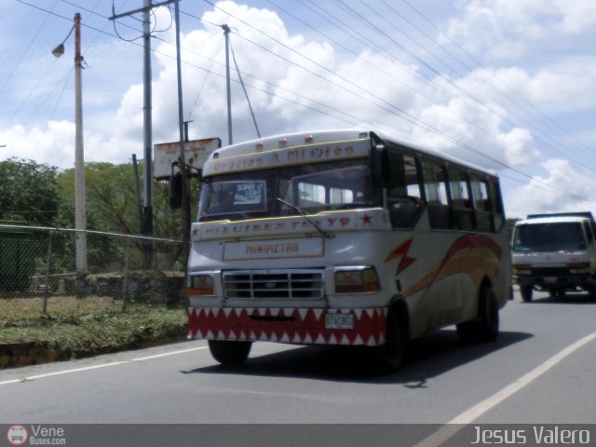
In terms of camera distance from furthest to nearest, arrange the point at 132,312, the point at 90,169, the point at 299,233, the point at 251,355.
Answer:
the point at 90,169
the point at 132,312
the point at 251,355
the point at 299,233

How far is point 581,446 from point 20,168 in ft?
133

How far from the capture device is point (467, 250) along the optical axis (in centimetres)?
1175

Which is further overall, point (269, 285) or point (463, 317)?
point (463, 317)

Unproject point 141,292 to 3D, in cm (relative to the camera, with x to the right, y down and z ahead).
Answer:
(-321, 142, 1567)

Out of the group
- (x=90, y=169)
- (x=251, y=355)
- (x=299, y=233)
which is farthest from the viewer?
(x=90, y=169)

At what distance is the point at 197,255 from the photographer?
381 inches

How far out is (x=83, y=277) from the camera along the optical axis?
14.4m

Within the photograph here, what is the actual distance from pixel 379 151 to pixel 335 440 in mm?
3607

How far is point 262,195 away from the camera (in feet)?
30.6

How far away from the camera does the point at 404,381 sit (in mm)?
8641

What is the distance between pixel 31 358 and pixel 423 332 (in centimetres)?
542

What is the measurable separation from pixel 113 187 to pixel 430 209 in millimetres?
37426

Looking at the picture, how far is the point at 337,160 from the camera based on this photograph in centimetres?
896

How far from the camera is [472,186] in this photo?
40.9 feet

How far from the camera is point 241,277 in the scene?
30.3 ft

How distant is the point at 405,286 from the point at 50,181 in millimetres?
36886

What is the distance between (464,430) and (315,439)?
1.27 meters

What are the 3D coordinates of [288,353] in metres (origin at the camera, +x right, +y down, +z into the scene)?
(-0.14, 1.91, 11.27)

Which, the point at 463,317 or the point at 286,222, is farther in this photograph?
the point at 463,317

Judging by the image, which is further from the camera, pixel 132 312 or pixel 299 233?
pixel 132 312

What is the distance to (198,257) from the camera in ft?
31.7

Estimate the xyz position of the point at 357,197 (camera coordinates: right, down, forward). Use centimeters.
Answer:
(68, -29, 876)
